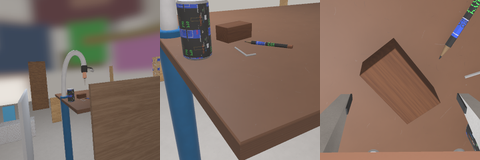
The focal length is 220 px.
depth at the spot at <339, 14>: 0.256 metres
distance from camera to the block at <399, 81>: 0.256 metres
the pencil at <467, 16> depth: 0.260 metres
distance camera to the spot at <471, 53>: 0.292 metres
